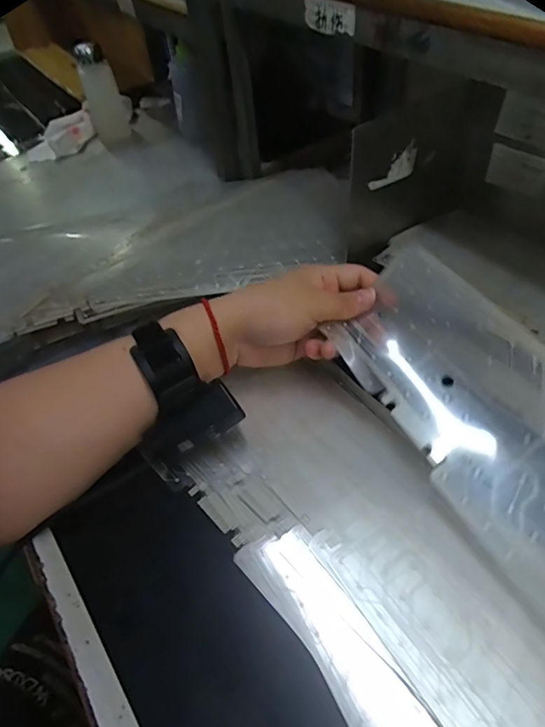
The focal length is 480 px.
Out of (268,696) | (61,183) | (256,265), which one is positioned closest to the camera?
(268,696)

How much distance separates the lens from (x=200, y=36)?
563mm

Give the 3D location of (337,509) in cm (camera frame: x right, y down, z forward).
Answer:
(4.5, 10.2, 33.1)

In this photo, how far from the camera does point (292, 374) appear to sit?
414mm

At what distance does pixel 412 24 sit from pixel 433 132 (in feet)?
0.419

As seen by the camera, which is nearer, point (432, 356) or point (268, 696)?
point (268, 696)

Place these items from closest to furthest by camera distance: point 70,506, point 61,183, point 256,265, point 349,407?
1. point 70,506
2. point 349,407
3. point 256,265
4. point 61,183

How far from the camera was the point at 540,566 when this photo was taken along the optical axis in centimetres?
27.7

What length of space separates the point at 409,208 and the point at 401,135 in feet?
0.267

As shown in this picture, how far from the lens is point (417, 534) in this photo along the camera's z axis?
1.041 feet

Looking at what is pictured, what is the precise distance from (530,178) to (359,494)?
0.343m

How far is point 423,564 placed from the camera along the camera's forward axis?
0.998ft

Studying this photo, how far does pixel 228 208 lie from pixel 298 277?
0.165m

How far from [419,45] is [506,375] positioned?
23.1 centimetres

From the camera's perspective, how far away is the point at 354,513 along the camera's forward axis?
0.330 m

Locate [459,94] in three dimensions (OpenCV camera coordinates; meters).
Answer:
(0.166, -0.239, 0.423)

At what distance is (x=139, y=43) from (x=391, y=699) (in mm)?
1118

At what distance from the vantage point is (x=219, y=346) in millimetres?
371

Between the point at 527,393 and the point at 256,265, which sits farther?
the point at 256,265

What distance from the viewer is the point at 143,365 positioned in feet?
1.168

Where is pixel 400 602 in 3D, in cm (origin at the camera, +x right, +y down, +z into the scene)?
(7.8, 14.6, 29.0)

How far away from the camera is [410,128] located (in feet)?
1.364
